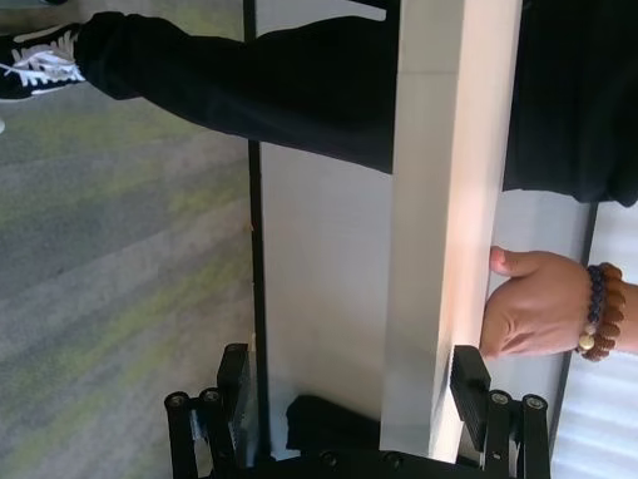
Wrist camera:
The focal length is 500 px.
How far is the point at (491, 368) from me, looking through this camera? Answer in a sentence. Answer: Along the camera's viewing axis, the point at (491, 368) is 148.7 cm out.
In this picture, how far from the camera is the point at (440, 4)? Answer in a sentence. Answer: The point at (440, 4) appears at a camera distance of 11.9 cm.
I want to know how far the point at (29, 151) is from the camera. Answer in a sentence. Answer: The distance from the camera to the point at (29, 151) is 86.5 cm.
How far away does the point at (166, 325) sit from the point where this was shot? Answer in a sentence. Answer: The distance between the lens and the point at (166, 325) is 128.5 cm.
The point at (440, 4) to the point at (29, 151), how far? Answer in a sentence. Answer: The Euclidean distance from the point at (440, 4) to the point at (29, 151) measures 92.8 cm.
